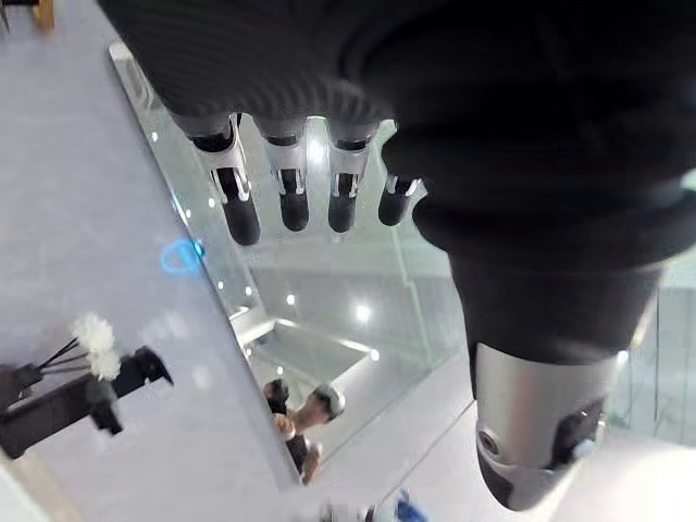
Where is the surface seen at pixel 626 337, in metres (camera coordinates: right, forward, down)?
(0.052, 0.062, 0.013)

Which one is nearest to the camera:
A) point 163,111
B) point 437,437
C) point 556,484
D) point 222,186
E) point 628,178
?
point 628,178

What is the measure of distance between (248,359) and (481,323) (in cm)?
53.5

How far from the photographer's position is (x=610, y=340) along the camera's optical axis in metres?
0.062

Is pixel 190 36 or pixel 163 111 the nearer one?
pixel 190 36

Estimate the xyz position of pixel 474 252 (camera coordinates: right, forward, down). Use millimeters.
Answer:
(23, 64, -3)

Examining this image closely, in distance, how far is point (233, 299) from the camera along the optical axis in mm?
537

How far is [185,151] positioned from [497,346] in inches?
20.54

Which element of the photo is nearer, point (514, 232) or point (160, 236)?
point (514, 232)

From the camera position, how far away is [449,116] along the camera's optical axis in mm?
50

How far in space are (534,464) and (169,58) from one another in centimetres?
15.7

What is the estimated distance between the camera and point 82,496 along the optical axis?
1.368 feet

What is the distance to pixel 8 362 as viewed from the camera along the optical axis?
0.371m

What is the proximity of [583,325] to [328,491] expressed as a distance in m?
0.770

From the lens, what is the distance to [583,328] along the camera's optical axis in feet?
0.205

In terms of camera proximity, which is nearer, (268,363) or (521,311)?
(521,311)

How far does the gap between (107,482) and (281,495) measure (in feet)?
0.957

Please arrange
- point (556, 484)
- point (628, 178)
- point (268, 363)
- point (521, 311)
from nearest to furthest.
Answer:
1. point (628, 178)
2. point (521, 311)
3. point (556, 484)
4. point (268, 363)

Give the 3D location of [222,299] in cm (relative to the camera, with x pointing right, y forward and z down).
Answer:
(-21.4, 52.7, 4.7)

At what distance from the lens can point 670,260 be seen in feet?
0.168

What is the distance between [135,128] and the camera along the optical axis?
439mm

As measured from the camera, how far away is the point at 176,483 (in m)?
0.491

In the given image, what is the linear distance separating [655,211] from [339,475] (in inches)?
31.23
